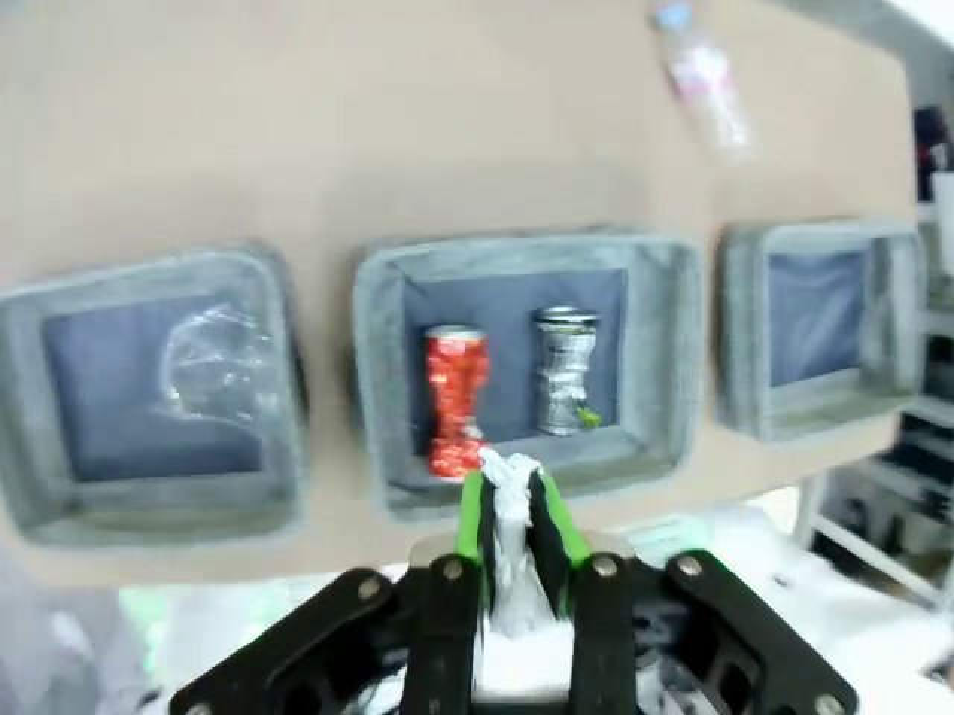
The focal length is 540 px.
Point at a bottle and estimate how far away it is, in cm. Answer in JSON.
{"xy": [696, 63], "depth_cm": 42.1}
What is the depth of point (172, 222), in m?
0.388
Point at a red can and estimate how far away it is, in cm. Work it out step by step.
Position in the image: (458, 364)
Endpoints: (457, 325), (457, 478)
Size in pixels = 478 − 325 = 153 px
Real size ≈ 12.7 cm
Depth = focal length × real size ÷ size in pixels = 540 × 12.7 ÷ 153 = 44.8 cm
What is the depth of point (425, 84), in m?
0.413
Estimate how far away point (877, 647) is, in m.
0.450
